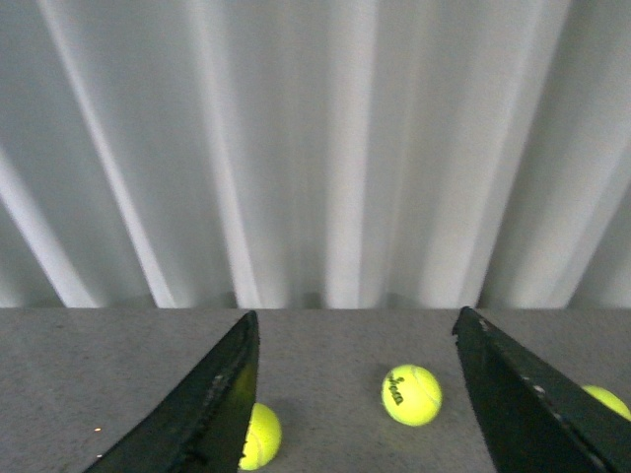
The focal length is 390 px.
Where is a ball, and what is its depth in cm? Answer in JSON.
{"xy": [410, 389], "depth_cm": 45.4}
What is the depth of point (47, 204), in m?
0.523
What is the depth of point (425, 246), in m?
0.558
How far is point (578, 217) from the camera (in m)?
0.499
